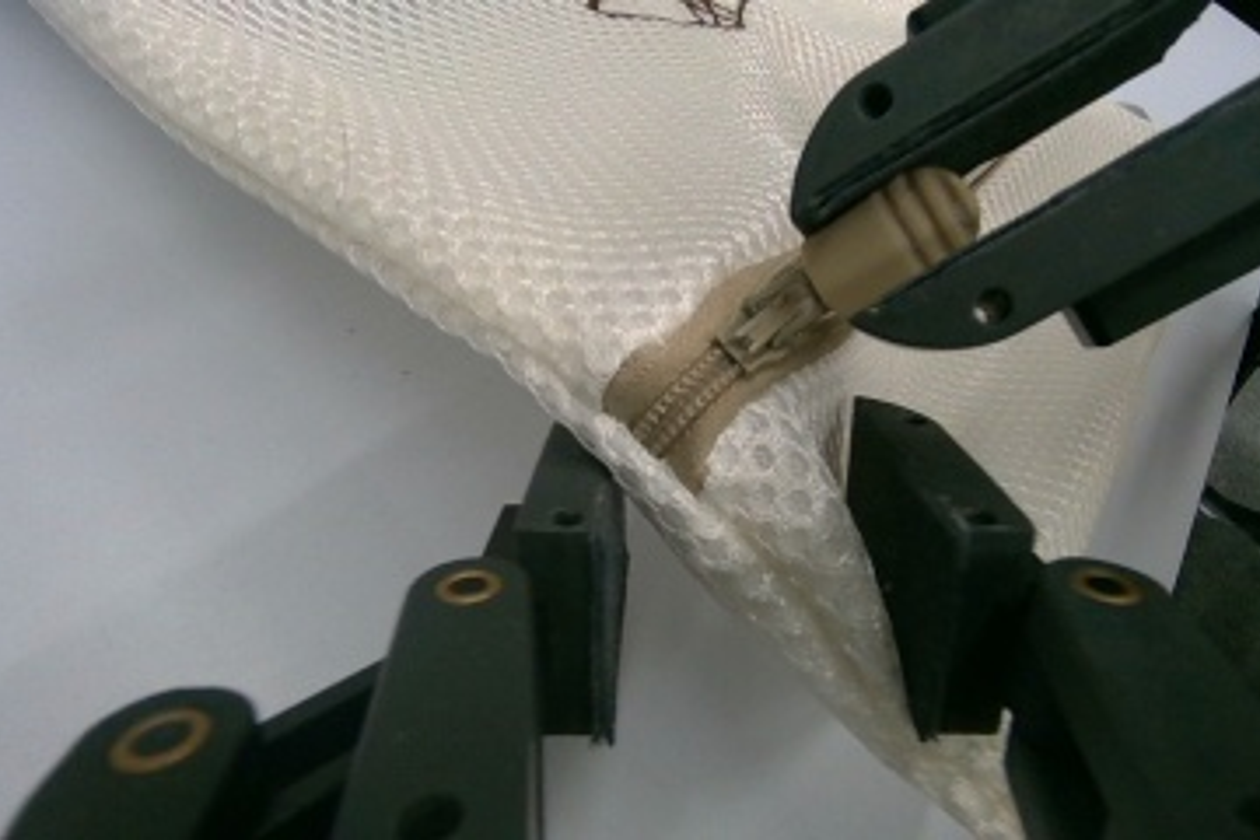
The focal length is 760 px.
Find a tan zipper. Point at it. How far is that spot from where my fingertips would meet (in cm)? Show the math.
Where the fingertips would meet: at (723, 470), depth ≈ 11.4 cm
Tan zipper: at (747, 348), depth ≈ 8.1 cm
Ahead = object depth - fingertip depth = 8.1 - 11.4 = -3.3 cm
Right of the fingertips ≈ 0.0 cm
Down from the fingertips ≈ -1.5 cm
Total distance = sqrt(ahead^2 + right^2 + down^2) = sqrt((-3.3)^2 + 0.0^2 + (-1.5)^2) = 3.6 cm
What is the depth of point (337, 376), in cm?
13.2
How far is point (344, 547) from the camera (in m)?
0.12
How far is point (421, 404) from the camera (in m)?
0.14
